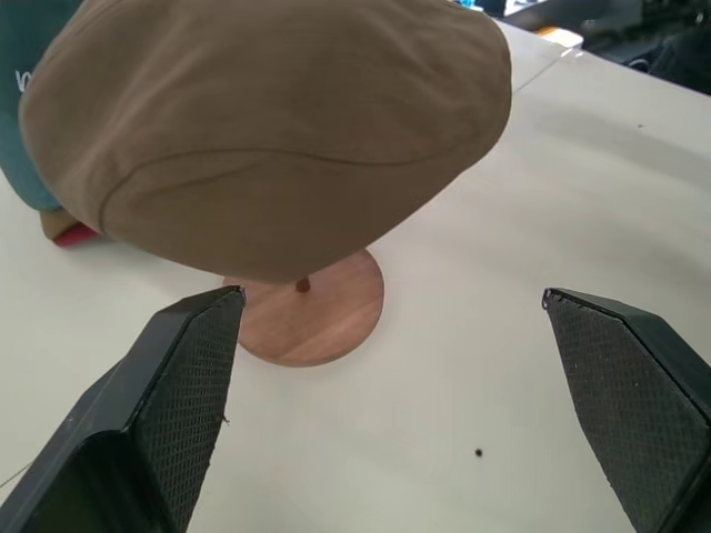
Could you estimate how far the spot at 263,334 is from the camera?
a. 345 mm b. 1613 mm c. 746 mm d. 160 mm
a
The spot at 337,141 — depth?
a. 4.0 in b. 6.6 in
b
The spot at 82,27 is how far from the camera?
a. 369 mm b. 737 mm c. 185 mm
c
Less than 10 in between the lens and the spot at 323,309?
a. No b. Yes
a
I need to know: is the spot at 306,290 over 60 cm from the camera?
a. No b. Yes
a
